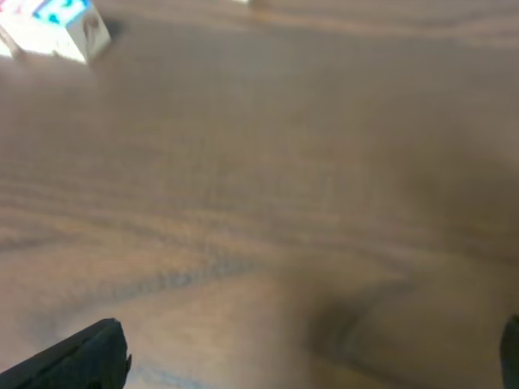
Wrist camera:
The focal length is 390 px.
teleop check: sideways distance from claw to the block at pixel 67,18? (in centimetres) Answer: 16.0 cm left, approximately.
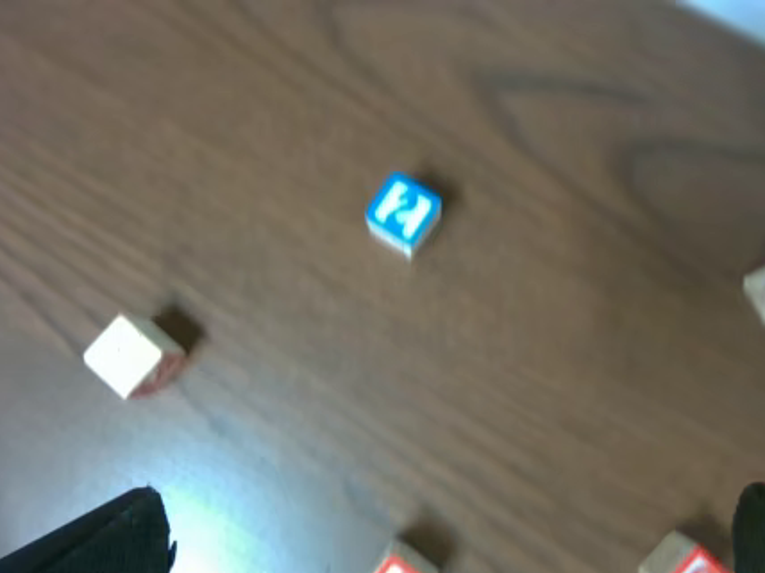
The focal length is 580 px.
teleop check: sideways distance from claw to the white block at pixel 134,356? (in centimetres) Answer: 15.5 cm left, approximately.
